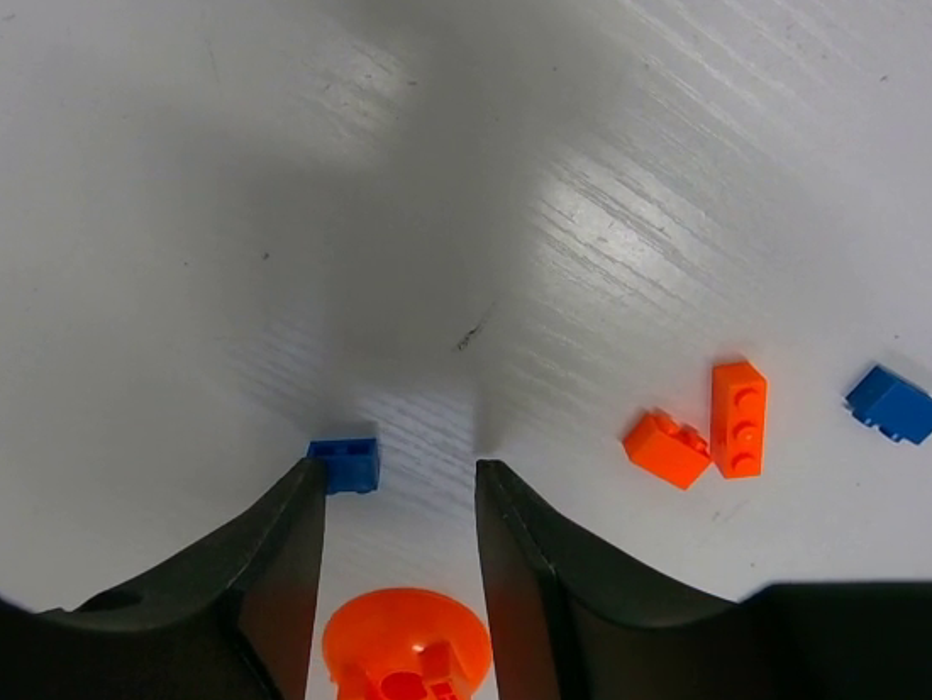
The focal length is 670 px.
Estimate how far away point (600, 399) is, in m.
0.15
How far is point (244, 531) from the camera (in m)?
0.10
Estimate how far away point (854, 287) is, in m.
0.13
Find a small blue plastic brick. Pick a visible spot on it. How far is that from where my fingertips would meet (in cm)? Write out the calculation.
Where the fingertips would meet: at (398, 474), depth ≈ 14.9 cm
Small blue plastic brick: at (885, 402), depth ≈ 13.9 cm
Ahead = object depth − fingertip depth = 13.9 − 14.9 = -1.0 cm
Right of the fingertips ≈ 10.3 cm
Down from the fingertips ≈ -1.6 cm
Total distance = √(ahead² + right² + down²) = √((-1.0)² + 10.3² + (-1.6)²) = 10.5 cm
